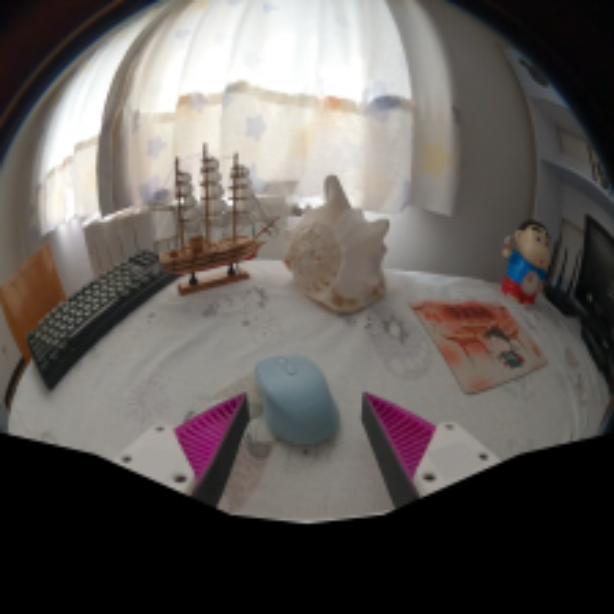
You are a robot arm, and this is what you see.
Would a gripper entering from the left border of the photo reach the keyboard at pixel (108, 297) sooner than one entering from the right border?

yes

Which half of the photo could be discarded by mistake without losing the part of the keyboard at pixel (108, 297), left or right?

right

